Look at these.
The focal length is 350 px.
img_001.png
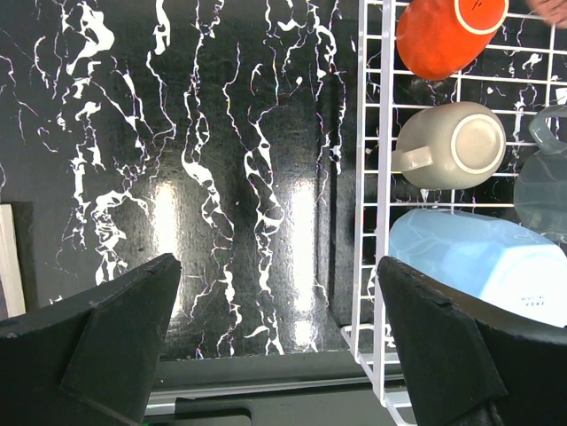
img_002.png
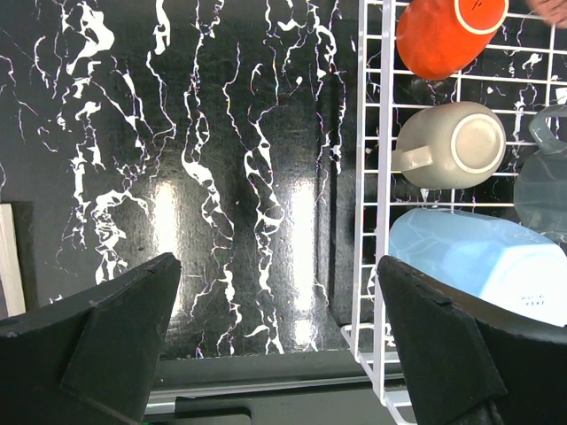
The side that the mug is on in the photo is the right.
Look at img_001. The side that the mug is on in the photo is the right.
